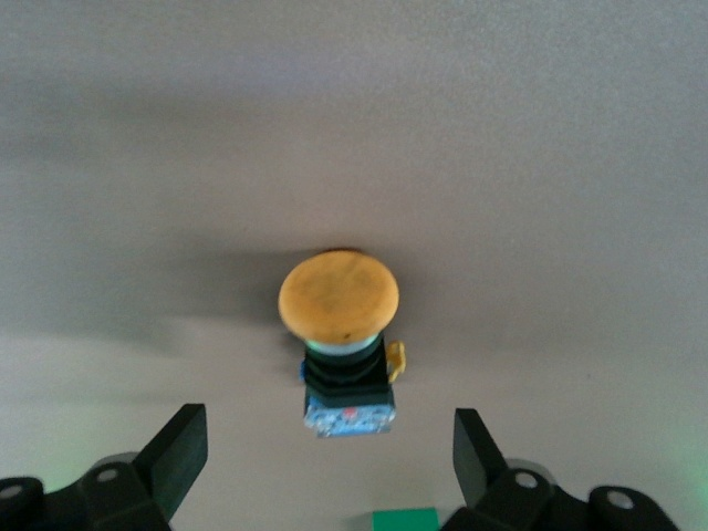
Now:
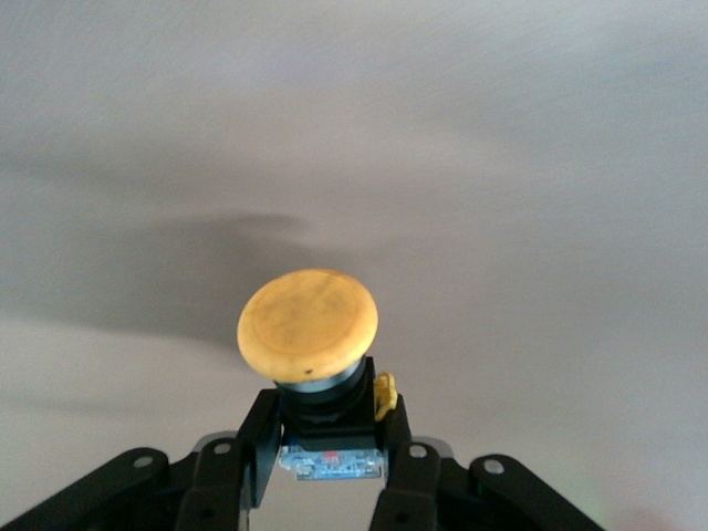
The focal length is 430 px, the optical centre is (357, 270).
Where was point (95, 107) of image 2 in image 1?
[279, 71]
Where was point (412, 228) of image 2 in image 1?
[645, 180]
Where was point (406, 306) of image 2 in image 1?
[612, 271]
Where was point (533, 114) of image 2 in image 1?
out of view
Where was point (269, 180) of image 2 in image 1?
[482, 140]
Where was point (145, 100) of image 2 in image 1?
[342, 52]
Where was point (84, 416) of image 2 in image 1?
[243, 407]
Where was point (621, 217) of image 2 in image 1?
out of view
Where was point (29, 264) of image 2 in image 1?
[193, 265]
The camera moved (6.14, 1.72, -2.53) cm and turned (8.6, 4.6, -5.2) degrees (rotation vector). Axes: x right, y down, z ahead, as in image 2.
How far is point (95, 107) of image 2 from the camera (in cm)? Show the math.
Match in image 1: (279, 71)
Lens distortion: small
With the camera's turn undone = (279, 71) rotated by (-8.6, -4.6, 5.2) degrees = (263, 135)
Parallax in x = 263 - 95 = 168 px
Pixels from centre = 263 - 357 = -94 px
Depth = (focal length * move right - pixels from centre * move ahead) / parallax = (430 * 6.14 - (-94) * (-2.53)) / 168 = (2640.2 - 237.82) / 168 = 2402.38 / 168 = 14.3 cm
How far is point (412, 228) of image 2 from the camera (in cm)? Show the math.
Match in image 1: (645, 180)
Lens distortion: small
With the camera's turn undone = (645, 180) rotated by (-8.6, -4.6, 5.2) degrees = (597, 272)
Parallax in x = 597 - 412 = 185 px
Pixels from centre = 597 - 357 = 240 px
Depth = (focal length * move right - pixels from centre * move ahead) / parallax = (430 * 6.14 - 240 * (-2.53)) / 185 = (2640.2 - (-607.2)) / 185 = 3247.4 / 185 = 17.6 cm
